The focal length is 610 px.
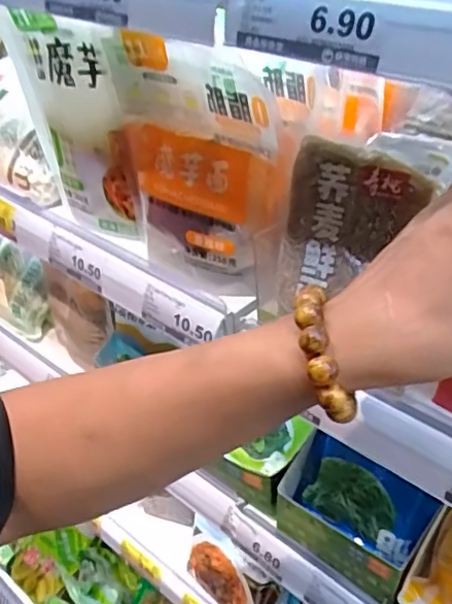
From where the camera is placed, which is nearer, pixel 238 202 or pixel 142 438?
pixel 142 438

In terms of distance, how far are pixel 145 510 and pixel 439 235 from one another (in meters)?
0.76

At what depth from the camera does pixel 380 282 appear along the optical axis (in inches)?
11.90

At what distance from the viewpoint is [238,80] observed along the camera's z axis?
0.42 meters

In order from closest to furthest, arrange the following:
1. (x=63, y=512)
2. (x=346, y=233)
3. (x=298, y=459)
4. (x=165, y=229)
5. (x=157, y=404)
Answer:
(x=157, y=404)
(x=63, y=512)
(x=346, y=233)
(x=165, y=229)
(x=298, y=459)

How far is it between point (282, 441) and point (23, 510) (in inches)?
13.25

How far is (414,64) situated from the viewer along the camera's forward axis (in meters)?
0.29

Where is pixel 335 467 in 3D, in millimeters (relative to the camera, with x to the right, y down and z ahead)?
(104, 158, 573)

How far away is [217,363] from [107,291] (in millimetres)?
290

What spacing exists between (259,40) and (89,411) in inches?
8.77

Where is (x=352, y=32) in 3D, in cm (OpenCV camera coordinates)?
(6.1, -12.9, 30.1)

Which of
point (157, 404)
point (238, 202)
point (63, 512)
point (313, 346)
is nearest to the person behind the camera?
point (313, 346)

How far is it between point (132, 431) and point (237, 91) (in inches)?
9.59

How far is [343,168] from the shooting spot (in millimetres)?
410

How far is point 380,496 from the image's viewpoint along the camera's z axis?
21.65 inches

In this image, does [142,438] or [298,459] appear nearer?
[142,438]

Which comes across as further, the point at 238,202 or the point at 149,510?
the point at 149,510

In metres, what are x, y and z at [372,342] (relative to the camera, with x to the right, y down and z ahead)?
(0.069, 0.019, 0.285)

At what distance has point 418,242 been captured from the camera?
29.4 centimetres

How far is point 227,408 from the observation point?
1.042ft

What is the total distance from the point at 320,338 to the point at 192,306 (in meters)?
0.24

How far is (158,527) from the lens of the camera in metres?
0.95

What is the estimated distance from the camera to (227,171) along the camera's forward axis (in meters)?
0.46
